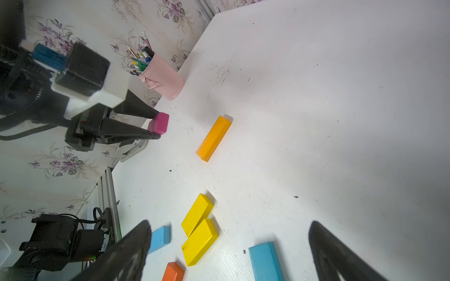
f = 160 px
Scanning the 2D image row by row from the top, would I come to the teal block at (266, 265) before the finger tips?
No.

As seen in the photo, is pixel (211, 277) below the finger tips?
Yes.

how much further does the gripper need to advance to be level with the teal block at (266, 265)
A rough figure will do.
Approx. 4 cm.

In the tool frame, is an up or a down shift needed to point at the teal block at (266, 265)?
Down.

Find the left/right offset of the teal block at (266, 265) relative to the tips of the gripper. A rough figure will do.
Right by 4 cm.

